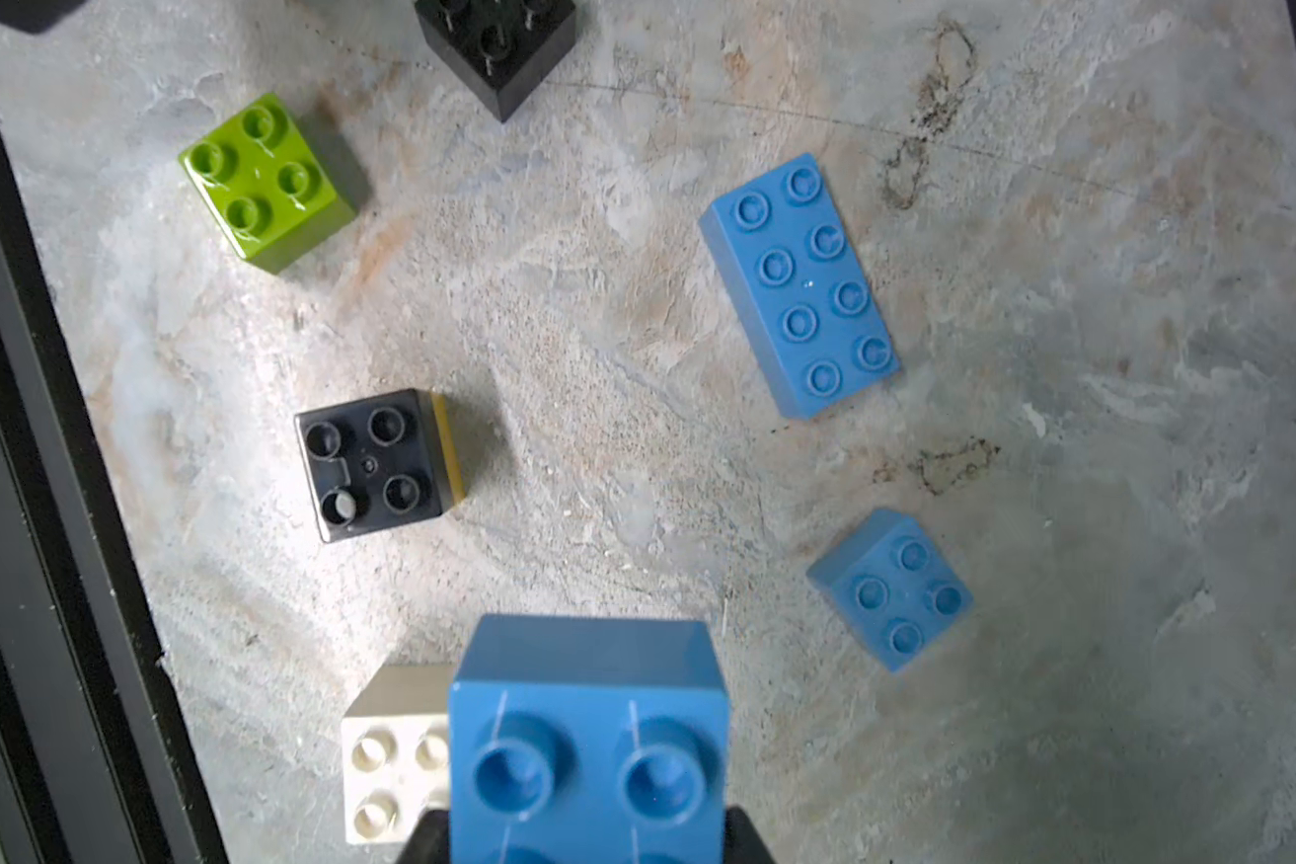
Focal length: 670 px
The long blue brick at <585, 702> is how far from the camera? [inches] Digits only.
3.2
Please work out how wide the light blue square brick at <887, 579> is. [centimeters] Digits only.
3.2
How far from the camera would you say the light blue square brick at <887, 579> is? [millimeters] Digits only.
196
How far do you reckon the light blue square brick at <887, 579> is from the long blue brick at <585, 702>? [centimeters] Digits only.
14.5
